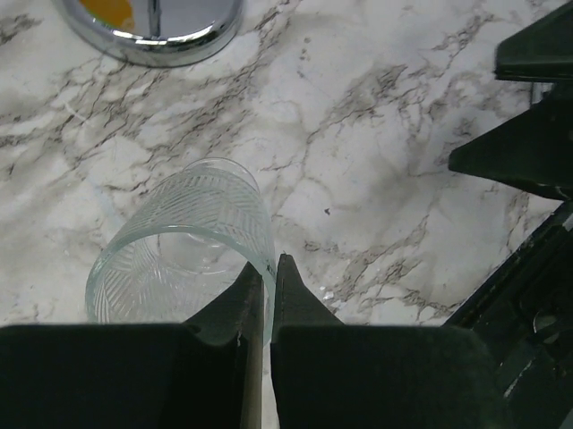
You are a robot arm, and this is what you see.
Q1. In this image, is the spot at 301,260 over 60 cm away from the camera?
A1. nope

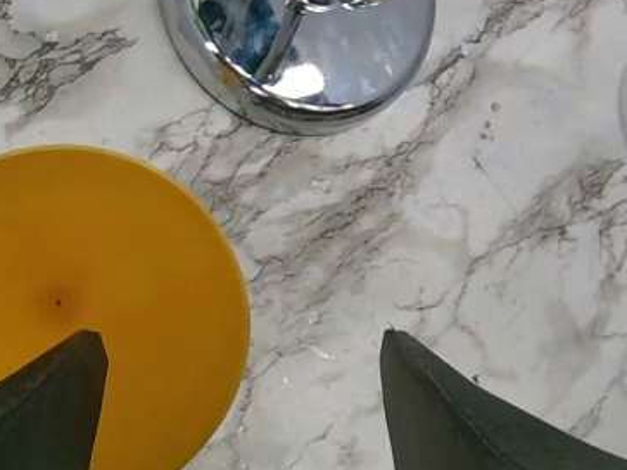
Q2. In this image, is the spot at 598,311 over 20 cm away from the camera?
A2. yep

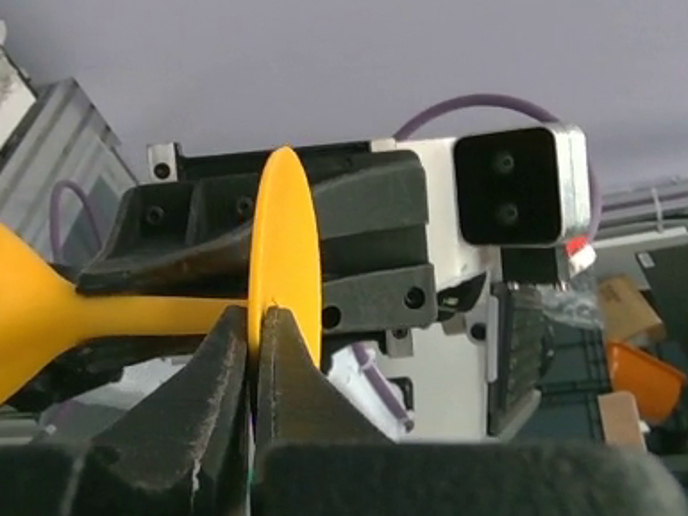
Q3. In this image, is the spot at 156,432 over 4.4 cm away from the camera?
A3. yep

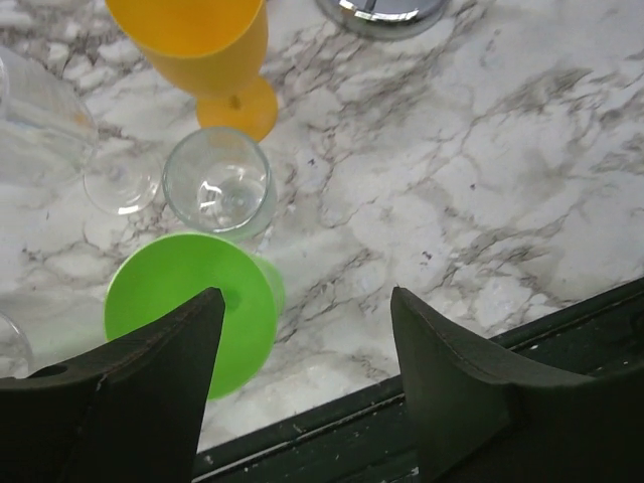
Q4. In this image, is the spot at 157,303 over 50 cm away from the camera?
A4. nope

